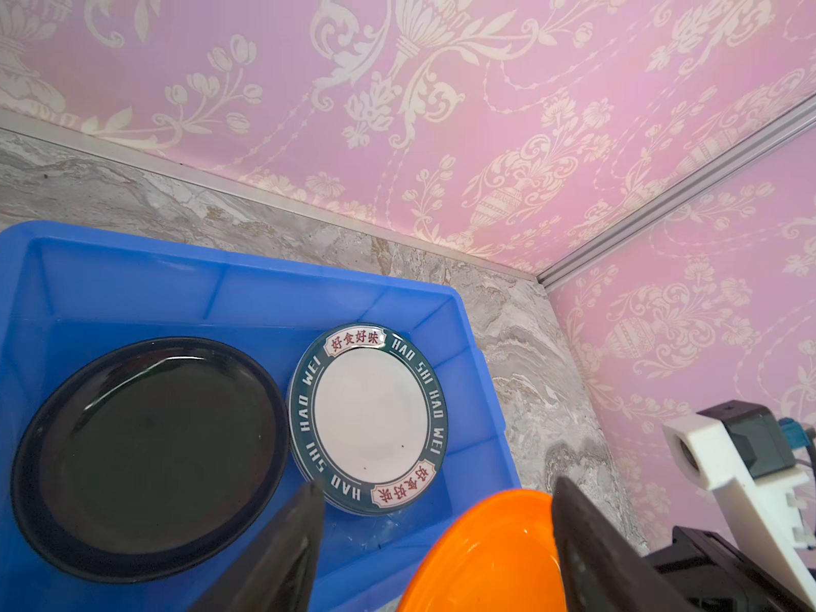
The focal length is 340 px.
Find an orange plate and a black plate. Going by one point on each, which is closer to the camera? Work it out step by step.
Orange plate: pixel (488, 568), depth ~ 17.0 cm
Black plate: pixel (154, 447), depth ~ 23.5 cm
Depths: 17.0 < 23.5
Answer: orange plate
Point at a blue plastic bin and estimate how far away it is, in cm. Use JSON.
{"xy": [83, 291], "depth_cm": 23.7}
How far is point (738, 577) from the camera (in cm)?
17.5
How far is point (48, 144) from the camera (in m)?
0.31
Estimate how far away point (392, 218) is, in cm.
56.1
